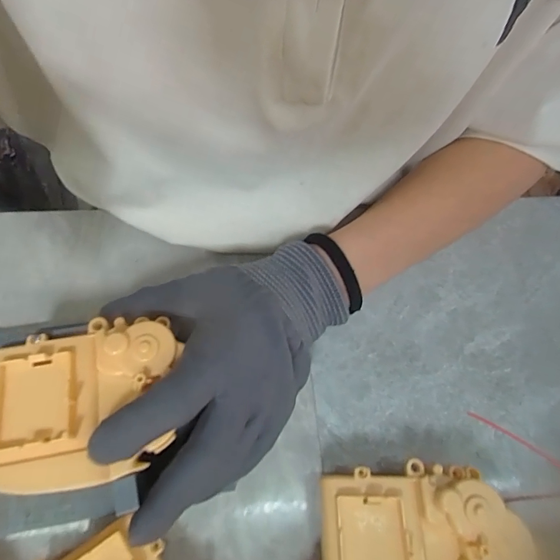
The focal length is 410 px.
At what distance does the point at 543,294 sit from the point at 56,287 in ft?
1.111

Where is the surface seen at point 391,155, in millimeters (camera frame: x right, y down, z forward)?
(66, -74, 245)

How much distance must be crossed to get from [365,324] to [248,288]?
0.096 m

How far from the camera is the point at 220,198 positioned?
0.264 metres

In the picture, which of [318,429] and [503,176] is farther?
[503,176]

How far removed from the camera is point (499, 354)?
0.910 feet

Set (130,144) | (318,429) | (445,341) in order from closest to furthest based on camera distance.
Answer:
1. (130,144)
2. (318,429)
3. (445,341)

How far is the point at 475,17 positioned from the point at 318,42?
7.3 centimetres

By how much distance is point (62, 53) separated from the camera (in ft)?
0.588

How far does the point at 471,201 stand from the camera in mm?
280

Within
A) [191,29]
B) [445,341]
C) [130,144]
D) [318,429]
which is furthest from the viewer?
[445,341]

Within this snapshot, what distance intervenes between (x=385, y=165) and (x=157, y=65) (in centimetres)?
14.0

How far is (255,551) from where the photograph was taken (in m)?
0.217

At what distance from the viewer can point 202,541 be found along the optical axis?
0.707 feet

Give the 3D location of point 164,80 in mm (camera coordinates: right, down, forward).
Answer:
(-55, -94, 189)

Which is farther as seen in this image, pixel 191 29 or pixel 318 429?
pixel 318 429

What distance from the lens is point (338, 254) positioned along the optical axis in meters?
0.240

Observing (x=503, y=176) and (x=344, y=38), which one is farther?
(x=503, y=176)

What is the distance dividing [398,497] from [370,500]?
14 mm

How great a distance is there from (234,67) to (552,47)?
0.170 metres

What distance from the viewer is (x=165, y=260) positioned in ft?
0.927

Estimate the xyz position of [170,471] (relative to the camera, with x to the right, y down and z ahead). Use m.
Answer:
(-0.050, 0.086, 0.181)

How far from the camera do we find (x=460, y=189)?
0.278 meters
